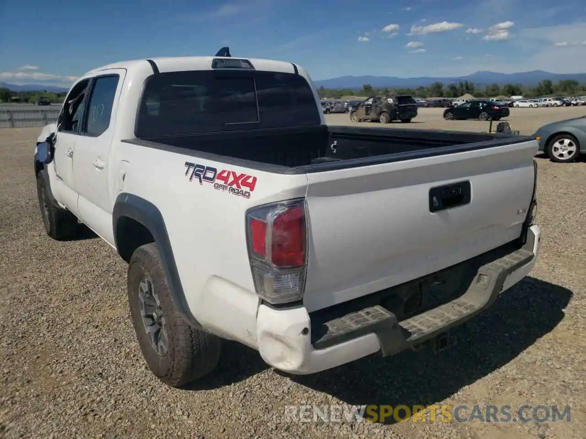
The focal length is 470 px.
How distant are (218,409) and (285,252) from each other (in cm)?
133

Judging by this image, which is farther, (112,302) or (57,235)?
(57,235)

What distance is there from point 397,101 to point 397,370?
976 inches

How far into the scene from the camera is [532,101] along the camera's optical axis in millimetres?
54156

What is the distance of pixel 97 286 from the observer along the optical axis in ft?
15.4

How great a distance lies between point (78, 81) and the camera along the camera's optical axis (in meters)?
4.71

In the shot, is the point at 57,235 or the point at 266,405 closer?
the point at 266,405

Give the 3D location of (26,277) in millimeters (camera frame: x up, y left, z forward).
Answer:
(-612, 2794, 4949)

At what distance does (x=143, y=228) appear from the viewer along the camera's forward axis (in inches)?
131

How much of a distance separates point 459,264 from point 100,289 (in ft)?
11.2

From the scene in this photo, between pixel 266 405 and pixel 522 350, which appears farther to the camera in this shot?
pixel 522 350

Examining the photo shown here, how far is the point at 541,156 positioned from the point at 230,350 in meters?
11.7

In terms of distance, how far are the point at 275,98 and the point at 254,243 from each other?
2.53 meters

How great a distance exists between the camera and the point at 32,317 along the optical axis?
13.3 ft

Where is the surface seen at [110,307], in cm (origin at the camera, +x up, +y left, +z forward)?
(-79, 165, 425)

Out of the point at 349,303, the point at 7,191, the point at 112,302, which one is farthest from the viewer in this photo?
the point at 7,191

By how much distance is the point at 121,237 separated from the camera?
341cm

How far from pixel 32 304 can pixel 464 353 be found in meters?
3.75

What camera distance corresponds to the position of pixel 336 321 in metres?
2.29

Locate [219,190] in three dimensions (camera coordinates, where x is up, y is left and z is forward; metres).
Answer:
(0.14, 0.36, 2.31)

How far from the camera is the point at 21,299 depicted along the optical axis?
14.5 ft

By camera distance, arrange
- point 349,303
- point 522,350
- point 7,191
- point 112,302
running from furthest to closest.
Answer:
point 7,191 > point 112,302 > point 522,350 > point 349,303

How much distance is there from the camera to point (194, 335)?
276 cm
